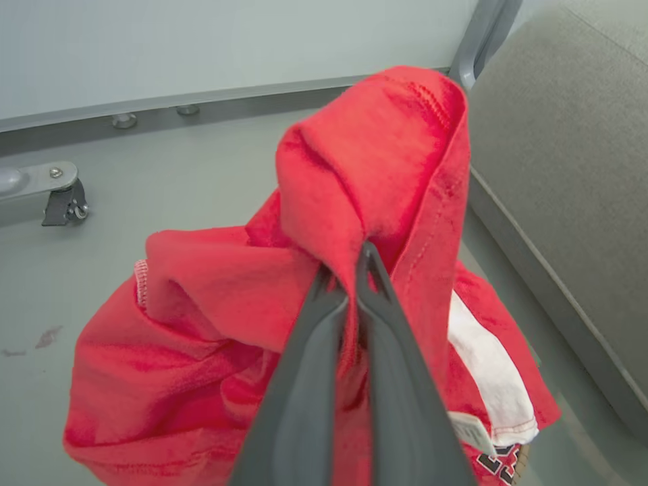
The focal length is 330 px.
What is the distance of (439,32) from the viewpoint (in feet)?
1.985

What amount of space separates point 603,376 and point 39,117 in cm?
83.7

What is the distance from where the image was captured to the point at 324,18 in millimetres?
507

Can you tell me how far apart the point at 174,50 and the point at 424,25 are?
1.433 ft

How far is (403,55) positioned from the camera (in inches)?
24.40

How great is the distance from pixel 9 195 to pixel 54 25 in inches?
8.52

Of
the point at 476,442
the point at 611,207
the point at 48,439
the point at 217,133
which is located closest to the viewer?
the point at 476,442

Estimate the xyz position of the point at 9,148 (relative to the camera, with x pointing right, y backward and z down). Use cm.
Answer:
(-51.1, -53.0, -15.3)

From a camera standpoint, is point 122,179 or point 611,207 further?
point 122,179

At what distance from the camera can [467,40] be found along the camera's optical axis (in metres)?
0.631

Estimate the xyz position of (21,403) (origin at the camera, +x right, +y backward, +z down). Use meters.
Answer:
(-0.333, -0.365, 0.177)

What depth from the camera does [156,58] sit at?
1.535ft

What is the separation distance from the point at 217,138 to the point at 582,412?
2.323 ft

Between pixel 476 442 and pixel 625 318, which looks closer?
pixel 476 442

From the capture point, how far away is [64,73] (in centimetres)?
44.0

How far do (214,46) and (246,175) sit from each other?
0.649ft

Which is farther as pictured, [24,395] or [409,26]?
[409,26]

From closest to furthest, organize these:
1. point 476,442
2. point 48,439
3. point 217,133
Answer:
point 476,442 < point 48,439 < point 217,133

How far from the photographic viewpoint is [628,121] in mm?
284

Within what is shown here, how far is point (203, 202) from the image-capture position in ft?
1.713

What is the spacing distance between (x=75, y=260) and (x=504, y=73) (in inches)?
24.14

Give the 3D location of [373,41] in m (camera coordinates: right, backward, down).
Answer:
(0.089, -0.572, -0.363)

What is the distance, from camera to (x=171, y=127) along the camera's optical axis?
23.50 inches
